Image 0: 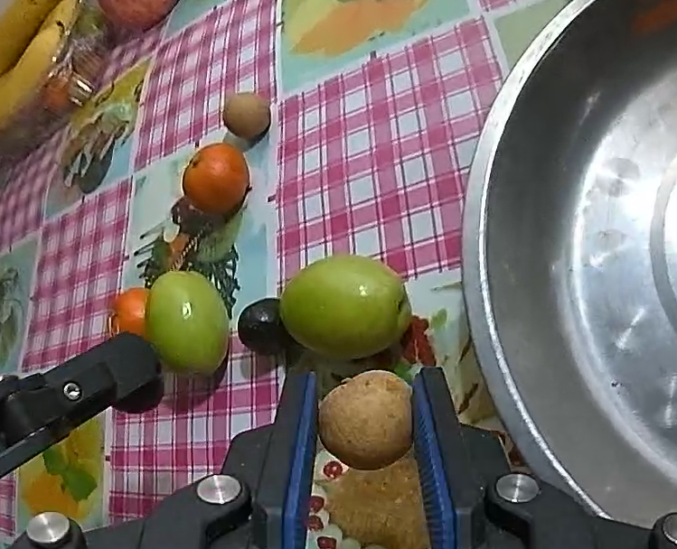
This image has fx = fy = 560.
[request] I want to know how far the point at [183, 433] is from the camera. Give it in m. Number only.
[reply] 0.259
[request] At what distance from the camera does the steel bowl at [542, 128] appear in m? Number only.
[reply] 0.185
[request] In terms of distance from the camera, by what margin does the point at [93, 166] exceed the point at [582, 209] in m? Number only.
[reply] 0.205
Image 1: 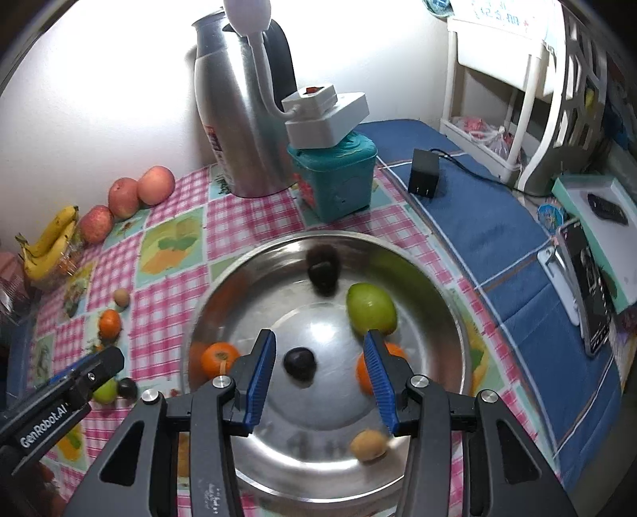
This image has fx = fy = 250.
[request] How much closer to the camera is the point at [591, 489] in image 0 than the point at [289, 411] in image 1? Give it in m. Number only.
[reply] 0.044
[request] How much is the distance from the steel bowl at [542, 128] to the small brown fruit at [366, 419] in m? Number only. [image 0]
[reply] 0.125
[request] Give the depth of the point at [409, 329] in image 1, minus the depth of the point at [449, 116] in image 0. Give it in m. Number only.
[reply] -0.034
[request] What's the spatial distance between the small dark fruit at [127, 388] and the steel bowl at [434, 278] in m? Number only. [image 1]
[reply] 0.316
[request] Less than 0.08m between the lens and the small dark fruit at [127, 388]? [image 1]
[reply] No.
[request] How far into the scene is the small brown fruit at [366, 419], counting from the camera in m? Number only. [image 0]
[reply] 0.120
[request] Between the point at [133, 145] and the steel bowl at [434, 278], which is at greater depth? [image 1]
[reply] point at [133, 145]
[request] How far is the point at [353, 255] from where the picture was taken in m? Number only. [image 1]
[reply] 0.228
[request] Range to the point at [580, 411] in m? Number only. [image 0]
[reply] 0.156
